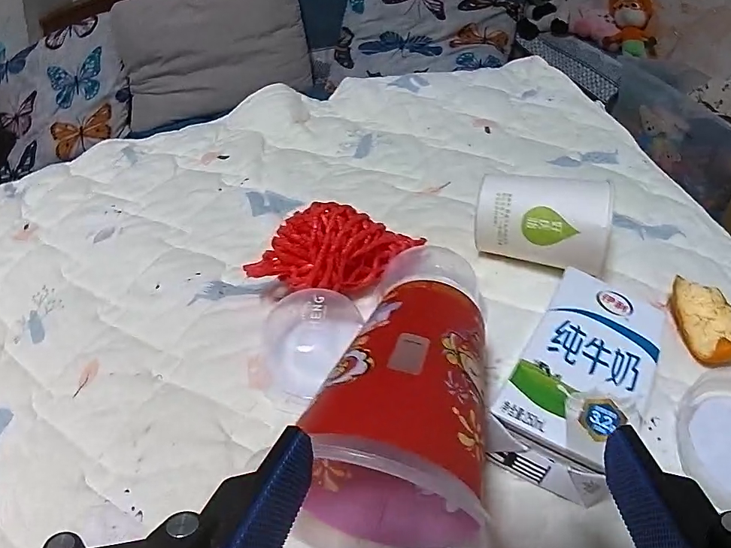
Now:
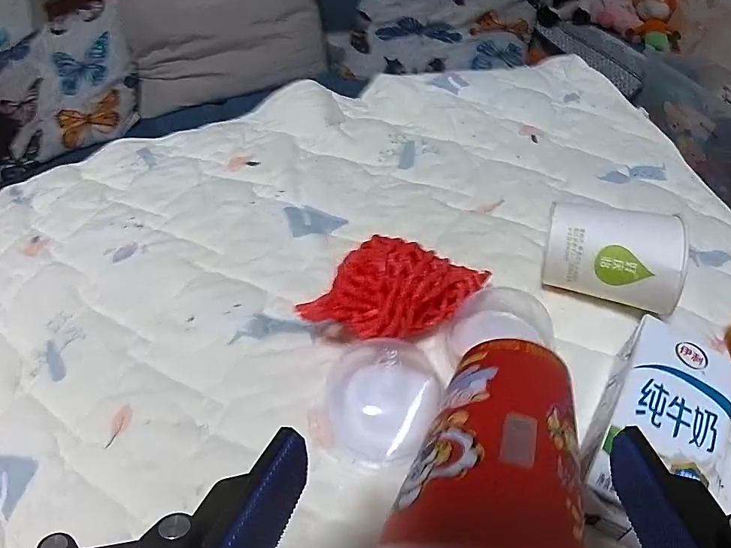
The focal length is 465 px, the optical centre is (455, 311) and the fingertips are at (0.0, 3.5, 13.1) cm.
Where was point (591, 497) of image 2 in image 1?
[499, 426]
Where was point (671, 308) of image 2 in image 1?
[600, 266]
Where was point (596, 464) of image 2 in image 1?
[503, 394]
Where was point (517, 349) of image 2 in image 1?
[425, 287]
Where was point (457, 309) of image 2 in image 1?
[388, 268]
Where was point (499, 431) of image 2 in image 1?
[391, 346]
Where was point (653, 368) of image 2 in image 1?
[570, 311]
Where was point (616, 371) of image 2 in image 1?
[539, 322]
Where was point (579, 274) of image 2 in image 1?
[508, 237]
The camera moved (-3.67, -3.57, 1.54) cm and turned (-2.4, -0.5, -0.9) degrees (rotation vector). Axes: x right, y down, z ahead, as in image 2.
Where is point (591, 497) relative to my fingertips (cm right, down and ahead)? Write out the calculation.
Same point in image 1: (499, 426)
Lens distortion: too large to triangulate
Depth by eye ≈ 17.5 cm
Right of the camera ≈ 5.6 cm
Down from the camera ≈ 7.7 cm
Offset = (right, down, depth) - fingertips = (5.6, 7.7, 17.5) - (0.0, 3.5, 13.1) = (5.6, 4.2, 4.4) cm
Is that point where the fingertips would close? no
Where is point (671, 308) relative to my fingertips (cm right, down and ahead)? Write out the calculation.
Same point in image 1: (600, 266)
Lens distortion: too large to triangulate
Depth by eye ≈ 25.4 cm
Right of the camera ≈ 12.8 cm
Down from the camera ≈ -0.1 cm
Offset = (right, down, depth) - fingertips = (12.8, -0.1, 25.4) - (0.0, 3.5, 13.1) = (12.8, -3.6, 12.3) cm
Is that point where the fingertips would close? no
